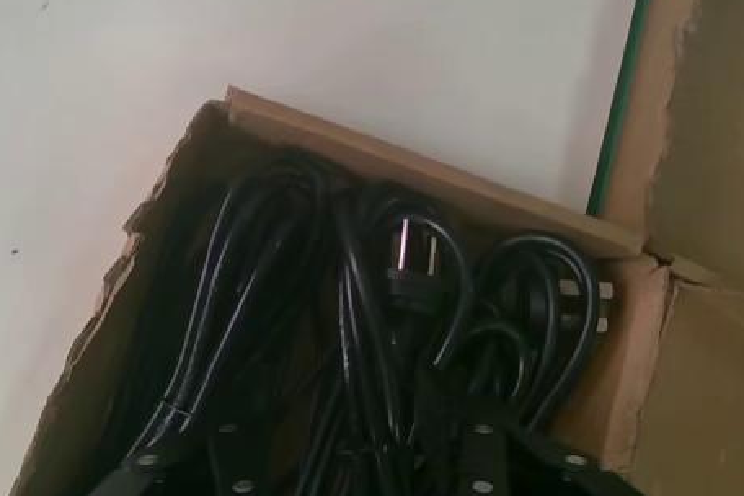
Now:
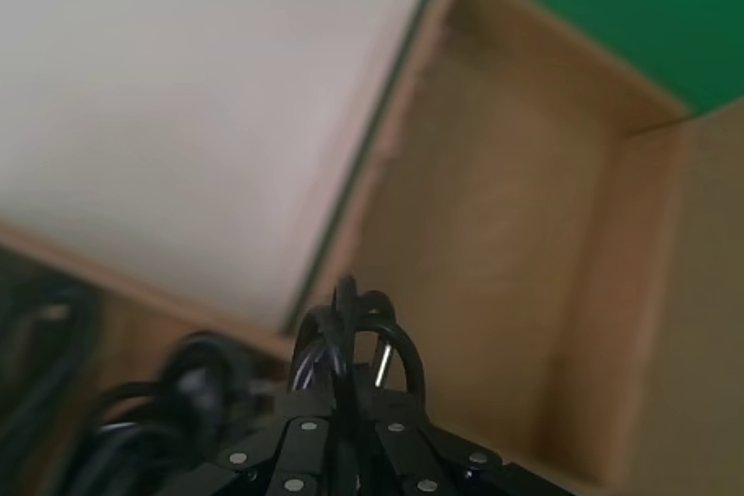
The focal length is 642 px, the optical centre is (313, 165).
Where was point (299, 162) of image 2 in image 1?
[569, 58]
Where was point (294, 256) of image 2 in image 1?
[581, 158]
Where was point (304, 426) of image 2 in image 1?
on the gripper
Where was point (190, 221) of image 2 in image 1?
[469, 127]
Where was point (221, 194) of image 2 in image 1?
[496, 97]
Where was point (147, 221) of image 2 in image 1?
[428, 129]
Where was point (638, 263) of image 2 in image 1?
out of view
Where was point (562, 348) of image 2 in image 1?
out of view
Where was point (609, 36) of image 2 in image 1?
out of view
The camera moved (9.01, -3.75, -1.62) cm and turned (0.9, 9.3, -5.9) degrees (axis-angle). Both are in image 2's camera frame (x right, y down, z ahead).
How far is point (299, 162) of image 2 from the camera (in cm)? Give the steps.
In image 1: (569, 58)
Lens distortion: small
With the camera's turn undone = (569, 58) rotated by (-0.9, -9.3, 5.9) degrees = (463, 94)
Disparity in x = 463 - 299 = 164 px
Pixels from centre = 463 - 313 = 150 px
Depth = (focal length × move right - pixels from centre × move ahead) / disparity = (642 × 9.01 - 150 × (-1.62)) / 164 = (5784.42 - (-243)) / 164 = 6027.42 / 164 = 36.8 cm
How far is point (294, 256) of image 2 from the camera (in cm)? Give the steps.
In image 1: (581, 158)
Lens distortion: small
With the camera's turn undone = (581, 158) rotated by (-0.9, -9.3, 5.9) degrees = (465, 189)
Disparity in x = 465 - 294 = 171 px
Pixels from centre = 465 - 313 = 152 px
Depth = (focal length × move right - pixels from centre × move ahead) / disparity = (642 × 9.01 - 152 × (-1.62)) / 171 = (5784.42 - (-246.24)) / 171 = 6030.66 / 171 = 35.3 cm
